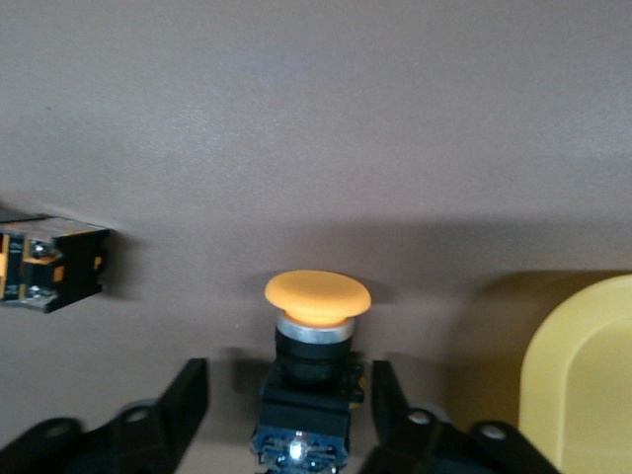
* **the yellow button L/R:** Right.
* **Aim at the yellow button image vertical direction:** Up.
